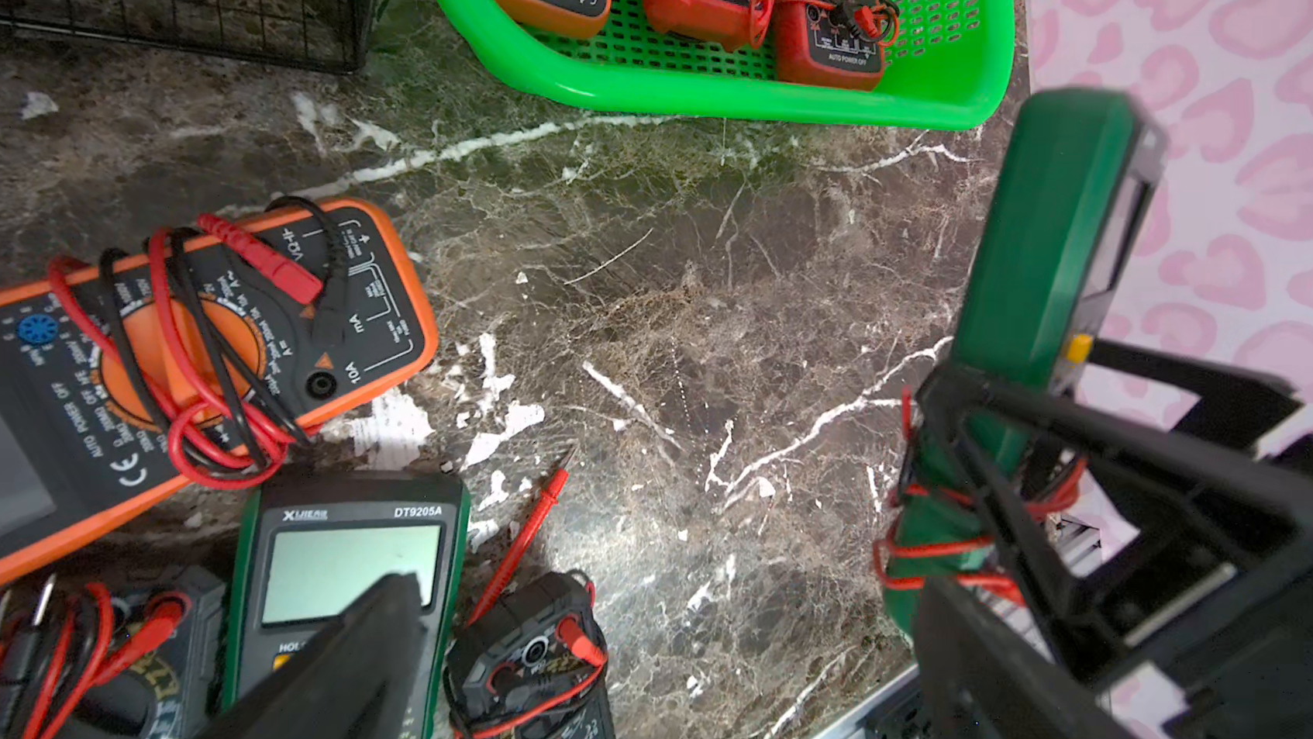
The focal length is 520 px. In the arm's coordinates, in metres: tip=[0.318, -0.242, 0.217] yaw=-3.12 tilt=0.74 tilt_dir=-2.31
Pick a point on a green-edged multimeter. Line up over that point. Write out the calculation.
Green-edged multimeter: at (330, 531)
Where the gripper would land: (453, 431)
Offset right in the image ≈ -0.053 m
Offset up in the image ≈ -0.031 m
Image right, in the arm's axes = (cos(yaw), sin(yaw)) = (cos(-3.12), sin(-3.12)) = (-1.000, -0.022)
Image up, in the arm's axes = (-sin(yaw), cos(yaw)) = (0.022, -1.000)
Move = offset right · image right + offset up · image up = -0.053 · (-1.000, -0.022) + (-0.031) · (0.022, -1.000) = (0.052, 0.032) m
Goal = tip + move = (0.318, -0.242) + (0.052, 0.032) = (0.370, -0.210) m
Distance to move = √(0.052² + 0.032²) = 0.061 m
Lined up already (within 0.02 m)? 0.061 ≥ 0.02, so no
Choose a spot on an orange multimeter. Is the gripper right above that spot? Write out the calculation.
Orange multimeter: at (56, 463)
Where the gripper would land: (453, 431)
Offset right in the image ≈ -0.128 m
Offset up in the image ≈ 0.008 m (measured in the arm's xy plane; from this camera angle, the point appears below the landing spot)
Image right, in the arm's axes = (cos(yaw), sin(yaw)) = (cos(-3.12), sin(-3.12)) = (-1.000, -0.022)
Image up, in the arm's axes = (-sin(yaw), cos(yaw)) = (0.022, -1.000)
Move = offset right · image right + offset up · image up = -0.128 · (-1.000, -0.022) + 0.008 · (0.022, -1.000) = (0.128, -0.005) m
Goal = tip + move = (0.318, -0.242) + (0.128, -0.005) = (0.446, -0.247) m
Distance to move = √(0.128² + (-0.005)²) = 0.128 m
Lined up (within 0.02 m)? 0.128 ≥ 0.02, so no
